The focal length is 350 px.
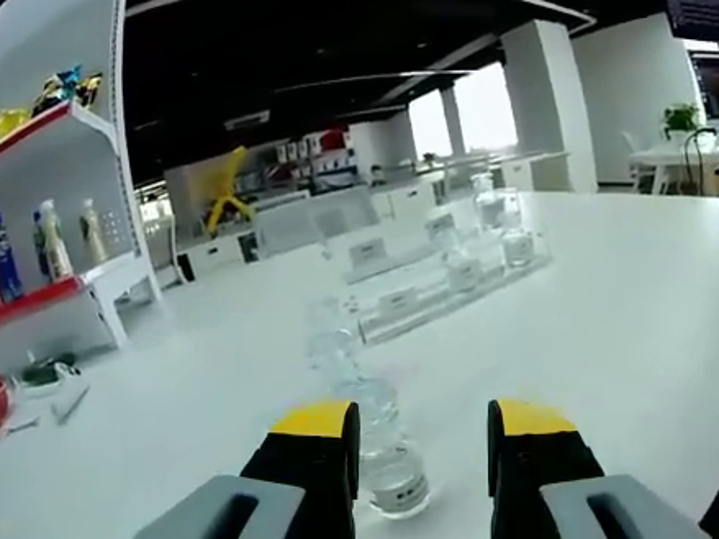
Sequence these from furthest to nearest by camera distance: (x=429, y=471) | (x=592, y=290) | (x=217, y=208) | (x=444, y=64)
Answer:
(x=444, y=64) → (x=217, y=208) → (x=592, y=290) → (x=429, y=471)

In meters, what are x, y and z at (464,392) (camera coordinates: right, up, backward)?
(0.090, -0.113, -0.289)

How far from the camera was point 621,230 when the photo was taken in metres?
0.526

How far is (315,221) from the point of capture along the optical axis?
127.8 cm

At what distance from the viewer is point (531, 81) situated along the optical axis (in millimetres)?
3699

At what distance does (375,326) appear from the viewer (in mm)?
433

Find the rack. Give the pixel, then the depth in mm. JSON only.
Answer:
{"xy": [436, 285], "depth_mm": 455}

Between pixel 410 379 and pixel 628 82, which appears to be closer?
pixel 410 379

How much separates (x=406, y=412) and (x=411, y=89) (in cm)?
589.2

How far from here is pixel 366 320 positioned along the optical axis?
43.0cm

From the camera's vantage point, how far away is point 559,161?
3.689 m

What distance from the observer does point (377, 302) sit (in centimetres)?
43.6

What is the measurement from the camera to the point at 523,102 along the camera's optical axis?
397.3cm

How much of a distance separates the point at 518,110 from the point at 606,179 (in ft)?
6.114

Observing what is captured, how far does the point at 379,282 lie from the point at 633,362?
31.7cm

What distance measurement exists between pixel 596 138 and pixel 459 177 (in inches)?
132.52

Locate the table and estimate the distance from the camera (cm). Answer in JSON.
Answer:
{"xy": [657, 310], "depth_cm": 27.2}

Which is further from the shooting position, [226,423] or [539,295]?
[539,295]

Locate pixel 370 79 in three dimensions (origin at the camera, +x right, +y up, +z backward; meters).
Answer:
(0.090, 3.026, -4.956)
